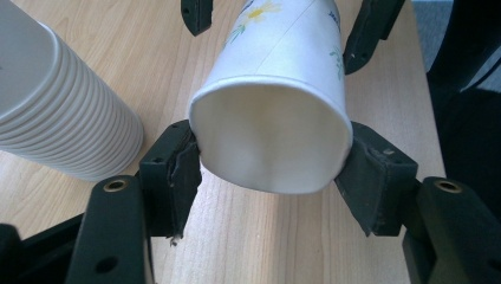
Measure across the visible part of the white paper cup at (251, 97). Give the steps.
Real span ~ 4.6 cm
Opposite edges: (194, 97), (343, 97)
Apparent span = 343 - 194 = 149 px
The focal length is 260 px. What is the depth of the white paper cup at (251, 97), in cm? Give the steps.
Depth = focal length * real span / apparent span = 260 * 4.6 / 149 = 8.0 cm
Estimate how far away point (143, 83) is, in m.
0.25
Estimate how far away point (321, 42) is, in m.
0.09
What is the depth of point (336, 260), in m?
0.17
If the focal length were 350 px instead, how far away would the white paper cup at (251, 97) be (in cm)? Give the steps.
Depth = focal length * real span / apparent span = 350 * 4.6 / 149 = 10.8 cm
